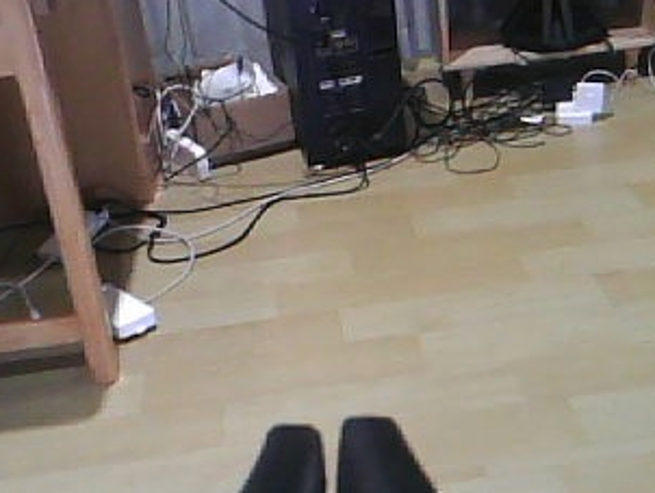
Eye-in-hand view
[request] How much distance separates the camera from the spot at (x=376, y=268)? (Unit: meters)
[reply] 2.12 meters
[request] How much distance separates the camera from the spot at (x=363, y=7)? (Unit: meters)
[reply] 2.44 meters
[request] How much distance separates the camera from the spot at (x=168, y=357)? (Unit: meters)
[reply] 1.90 meters
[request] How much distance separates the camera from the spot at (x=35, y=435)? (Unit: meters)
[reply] 1.74 meters
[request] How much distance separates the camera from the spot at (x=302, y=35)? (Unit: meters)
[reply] 2.45 meters
